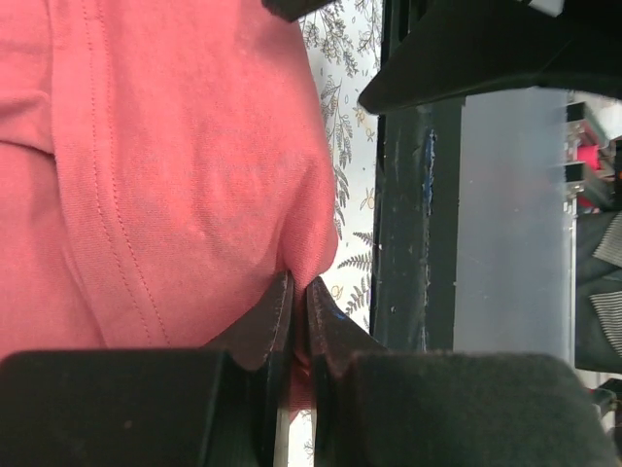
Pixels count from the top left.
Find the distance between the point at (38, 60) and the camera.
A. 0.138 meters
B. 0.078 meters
A.
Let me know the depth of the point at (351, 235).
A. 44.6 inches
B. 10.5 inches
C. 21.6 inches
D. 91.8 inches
B.
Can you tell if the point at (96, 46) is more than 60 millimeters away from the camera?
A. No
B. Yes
B.
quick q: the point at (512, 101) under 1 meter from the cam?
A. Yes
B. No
A.
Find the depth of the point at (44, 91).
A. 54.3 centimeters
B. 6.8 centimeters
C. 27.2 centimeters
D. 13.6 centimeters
D.
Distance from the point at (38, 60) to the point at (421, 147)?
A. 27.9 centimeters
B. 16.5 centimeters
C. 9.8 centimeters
A.
